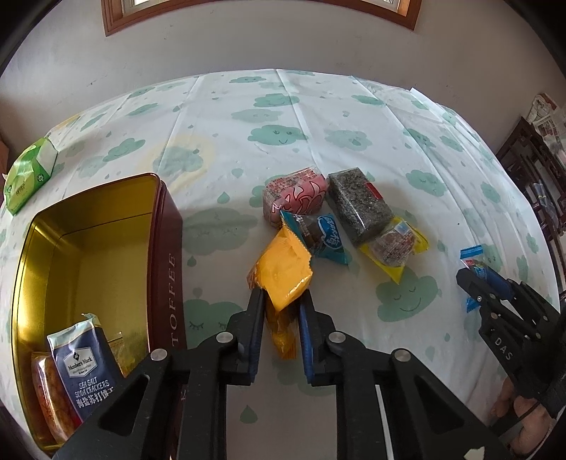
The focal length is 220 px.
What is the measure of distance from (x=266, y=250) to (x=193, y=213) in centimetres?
8.6

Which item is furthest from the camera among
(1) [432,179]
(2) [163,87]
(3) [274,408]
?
(2) [163,87]

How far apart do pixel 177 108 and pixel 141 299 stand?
0.943ft

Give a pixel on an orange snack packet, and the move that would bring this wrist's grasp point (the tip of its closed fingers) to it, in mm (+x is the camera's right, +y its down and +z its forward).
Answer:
(284, 272), offset (2, -18, -21)

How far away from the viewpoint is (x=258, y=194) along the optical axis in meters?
0.189

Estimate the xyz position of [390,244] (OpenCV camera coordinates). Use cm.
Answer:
(8.4, 0.3, 15.5)

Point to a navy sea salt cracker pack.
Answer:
(86, 368)

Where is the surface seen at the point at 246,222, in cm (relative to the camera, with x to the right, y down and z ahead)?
(-2.9, -1.5, 17.5)

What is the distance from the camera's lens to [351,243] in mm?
170

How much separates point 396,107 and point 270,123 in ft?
0.907

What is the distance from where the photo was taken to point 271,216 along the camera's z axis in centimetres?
15.9

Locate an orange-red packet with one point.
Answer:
(48, 393)

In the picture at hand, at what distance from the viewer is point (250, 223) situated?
17.5 centimetres

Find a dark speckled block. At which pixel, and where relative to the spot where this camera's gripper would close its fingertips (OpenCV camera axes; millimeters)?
(358, 205), offset (59, -61, 27)

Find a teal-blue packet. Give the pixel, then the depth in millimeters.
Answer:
(323, 238), 150 millimeters

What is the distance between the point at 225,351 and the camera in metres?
0.071

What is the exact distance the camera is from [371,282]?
156 millimetres

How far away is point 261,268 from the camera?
12.6 cm

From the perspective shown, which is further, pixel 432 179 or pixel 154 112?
pixel 154 112

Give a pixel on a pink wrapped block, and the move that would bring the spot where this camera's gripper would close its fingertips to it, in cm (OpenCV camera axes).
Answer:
(294, 196), offset (0.9, -6.6, 2.0)

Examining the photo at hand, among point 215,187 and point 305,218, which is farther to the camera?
point 215,187

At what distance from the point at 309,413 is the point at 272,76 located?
1.630 feet

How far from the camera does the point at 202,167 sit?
20.3cm
